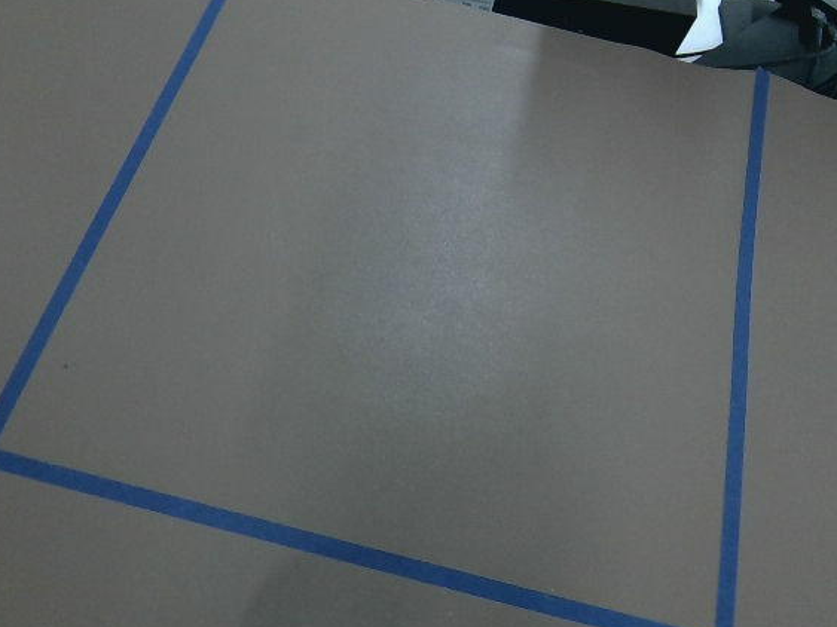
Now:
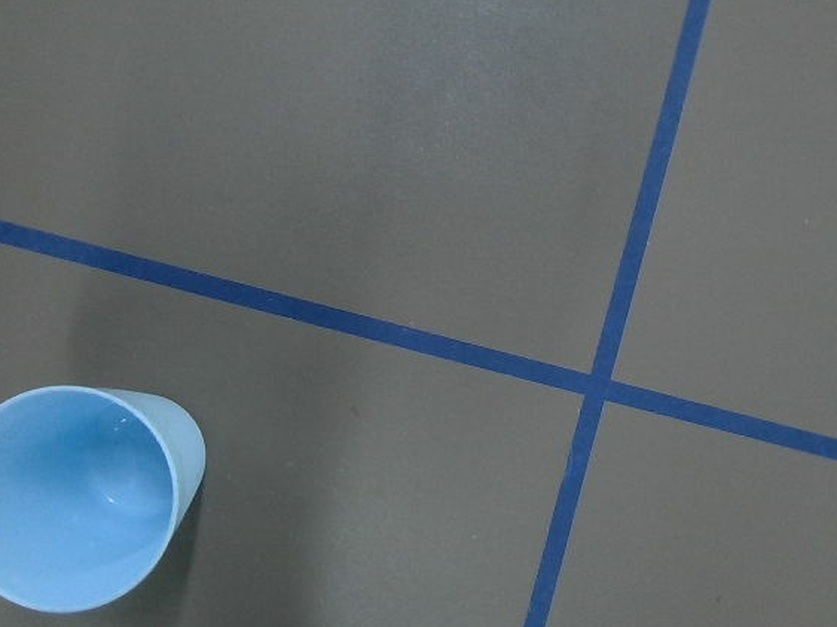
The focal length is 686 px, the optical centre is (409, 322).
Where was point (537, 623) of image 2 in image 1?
out of view
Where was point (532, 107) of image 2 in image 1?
[633, 402]
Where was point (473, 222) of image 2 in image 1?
[595, 497]
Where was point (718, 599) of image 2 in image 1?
out of view
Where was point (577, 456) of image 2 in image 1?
out of view
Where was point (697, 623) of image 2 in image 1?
out of view
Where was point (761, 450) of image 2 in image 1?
out of view
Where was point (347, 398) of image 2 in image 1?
out of view
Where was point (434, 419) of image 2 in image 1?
out of view
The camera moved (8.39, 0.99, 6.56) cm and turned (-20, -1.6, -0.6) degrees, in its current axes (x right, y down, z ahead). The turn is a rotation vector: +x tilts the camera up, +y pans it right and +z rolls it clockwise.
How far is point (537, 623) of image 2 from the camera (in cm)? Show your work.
In image 1: out of view, so can't triangulate
Depth by eye ≈ 32.5 cm
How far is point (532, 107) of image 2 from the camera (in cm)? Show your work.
In image 1: (633, 402)
Lens distortion: small
Without the rotation = (633, 402) rotated by (20, 1.6, 0.6) degrees = (660, 161)
Disparity in x = 660 − 532 = 128 px
Pixels from centre = 660 − 409 = 251 px
Depth = (focal length × move right − pixels from centre × move ahead) / disparity = (686 × 8.39 − 251 × 6.56) / 128 = (5755.54 − 1646.56) / 128 = 4108.98 / 128 = 32.1 cm
